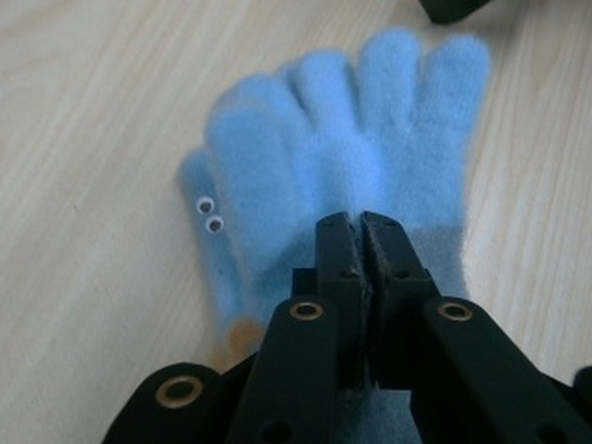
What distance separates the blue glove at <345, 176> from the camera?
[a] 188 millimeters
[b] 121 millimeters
[b]
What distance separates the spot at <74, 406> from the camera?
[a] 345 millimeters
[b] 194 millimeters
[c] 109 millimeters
[c]
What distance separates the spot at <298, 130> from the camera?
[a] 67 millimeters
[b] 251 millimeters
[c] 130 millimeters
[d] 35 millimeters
[c]
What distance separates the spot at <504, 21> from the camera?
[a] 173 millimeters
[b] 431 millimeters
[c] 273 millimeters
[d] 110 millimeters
[a]
